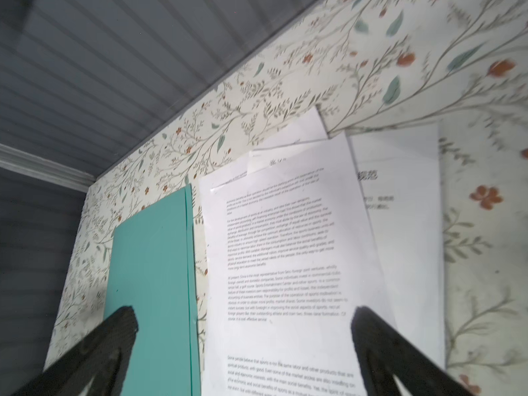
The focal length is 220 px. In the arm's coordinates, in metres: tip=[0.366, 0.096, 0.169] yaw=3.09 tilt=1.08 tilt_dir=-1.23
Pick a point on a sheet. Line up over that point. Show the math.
Sheet: at (294, 268)
Where the gripper would land: (338, 318)
Gap right in the image ≈ -0.037 m
Gap up in the image ≈ 0.046 m
Image right, in the arm's axes = (cos(yaw), sin(yaw)) = (cos(3.09), sin(3.09)) = (-0.999, 0.052)
Image up, in the arm's axes = (-sin(yaw), cos(yaw)) = (-0.052, -0.999)
Move = gap right × image right + gap up × image up = -0.037 × (-0.999, 0.052) + 0.046 × (-0.052, -0.999) = (0.035, -0.048) m
Goal = tip + move = (0.366, 0.096) + (0.035, -0.048) = (0.401, 0.048) m
Length of the move = √(0.035² + (-0.048)²) = 0.059 m
Lined up before the move (within 0.02 m)? 0.059 ≥ 0.02, so no
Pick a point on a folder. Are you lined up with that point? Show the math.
Folder: at (151, 277)
Where the gripper would land: (338, 318)
Gap right in the image ≈ -0.314 m
Gap up in the image ≈ 0.063 m
Image right, in the arm's axes = (cos(yaw), sin(yaw)) = (cos(3.09), sin(3.09)) = (-0.999, 0.052)
Image up, in the arm's axes = (-sin(yaw), cos(yaw)) = (-0.052, -0.999)
Move = gap right × image right + gap up × image up = -0.314 × (-0.999, 0.052) + 0.063 × (-0.052, -0.999) = (0.310, -0.079) m
Goal = tip + move = (0.366, 0.096) + (0.310, -0.079) = (0.676, 0.017) m
Length of the move = √(0.310² + (-0.079)²) = 0.320 m
Lined up (within 0.02 m)? 0.320 ≥ 0.02, so no
